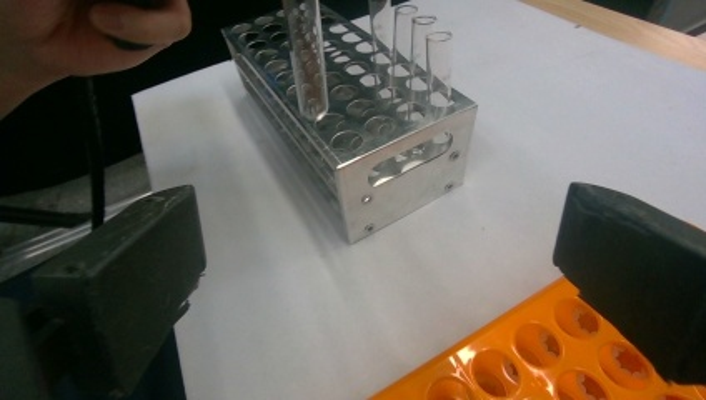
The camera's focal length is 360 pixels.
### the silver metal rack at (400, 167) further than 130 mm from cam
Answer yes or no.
Yes.

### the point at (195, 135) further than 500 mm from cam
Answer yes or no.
No.

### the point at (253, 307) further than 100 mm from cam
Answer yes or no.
Yes.

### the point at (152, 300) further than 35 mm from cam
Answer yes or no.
Yes.

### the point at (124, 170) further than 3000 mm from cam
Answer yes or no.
No.

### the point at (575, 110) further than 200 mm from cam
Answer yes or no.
Yes.

